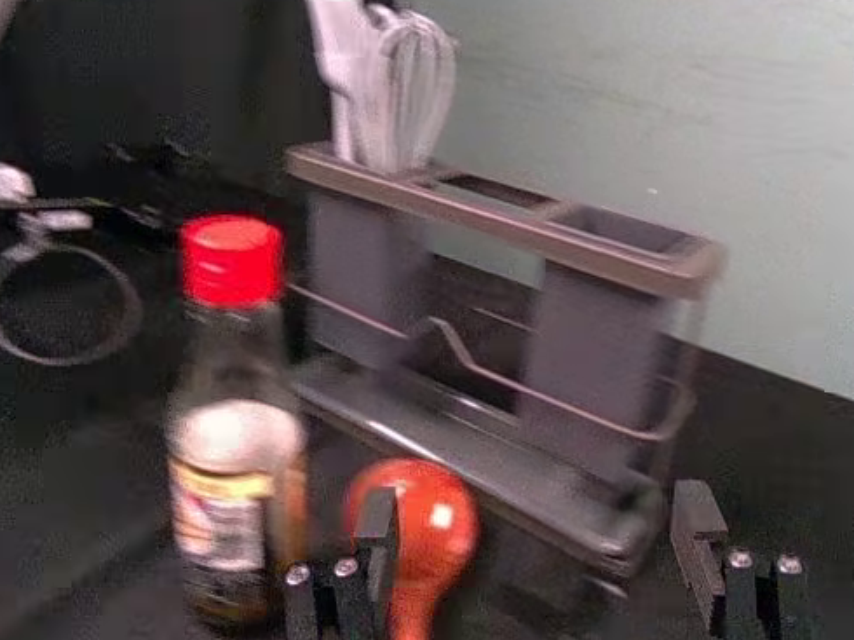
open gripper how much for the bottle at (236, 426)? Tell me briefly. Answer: It's about 4.8 centimetres across.
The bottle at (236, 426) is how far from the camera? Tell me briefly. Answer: Looks like 24.3 centimetres.
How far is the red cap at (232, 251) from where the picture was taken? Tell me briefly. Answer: The camera is 22.5 centimetres from the red cap at (232, 251).
